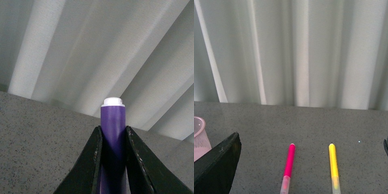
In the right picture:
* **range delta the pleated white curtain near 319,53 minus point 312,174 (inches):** 6.1
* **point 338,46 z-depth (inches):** 21.7
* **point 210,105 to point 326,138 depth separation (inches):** 7.0
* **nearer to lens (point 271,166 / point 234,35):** point 271,166
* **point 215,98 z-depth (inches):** 28.6
